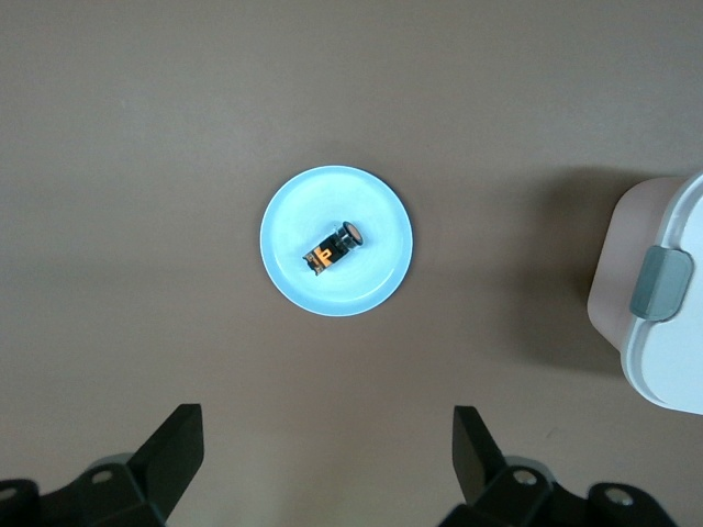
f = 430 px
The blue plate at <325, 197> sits 51.7 cm from the camera.
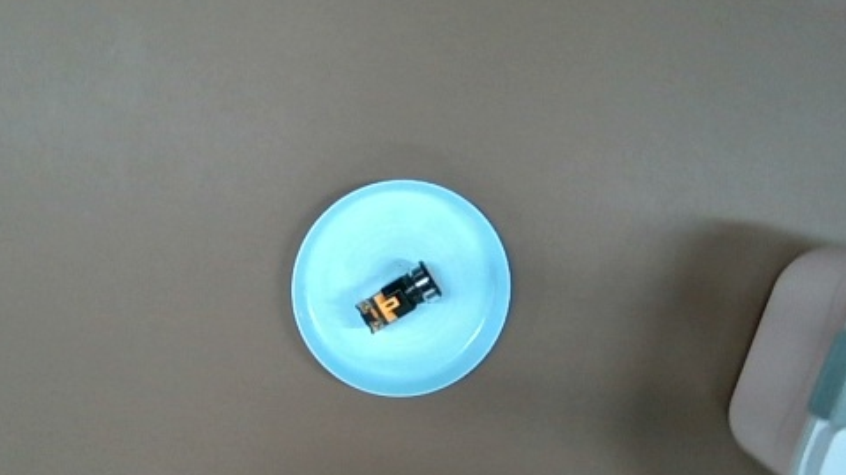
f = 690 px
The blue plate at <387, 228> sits 58.4 cm from the camera.
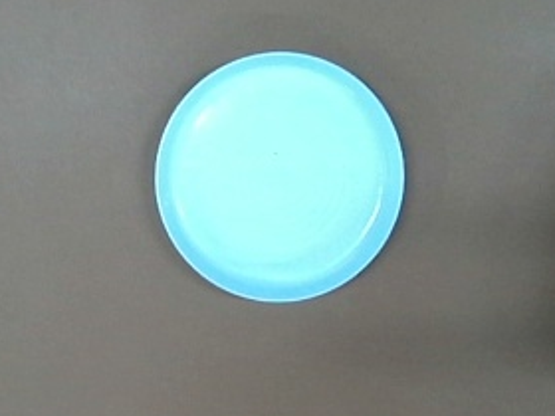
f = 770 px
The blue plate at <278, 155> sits 58.4 cm from the camera.
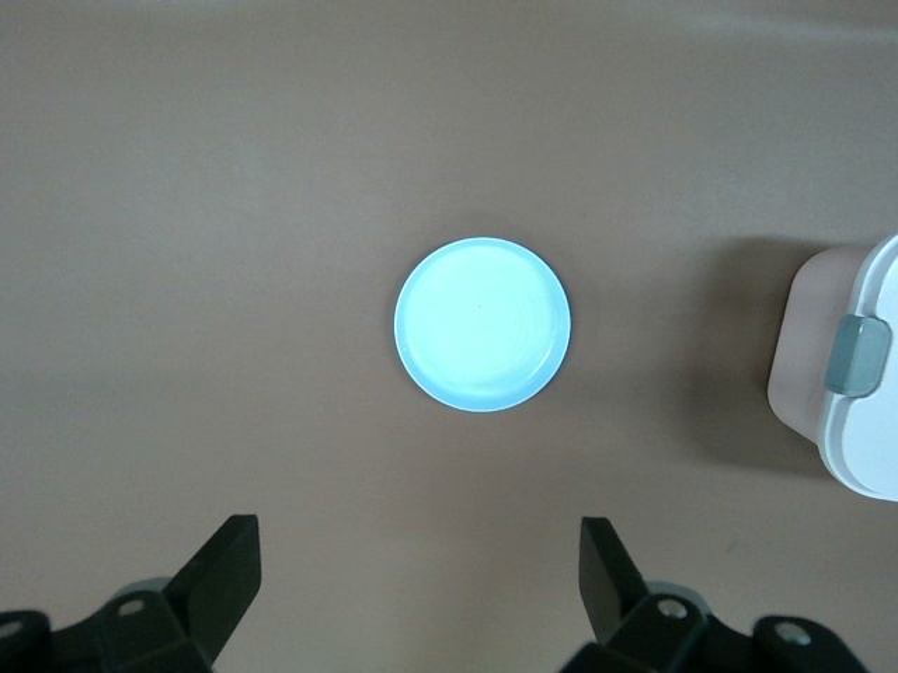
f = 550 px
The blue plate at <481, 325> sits 58.9 cm from the camera.
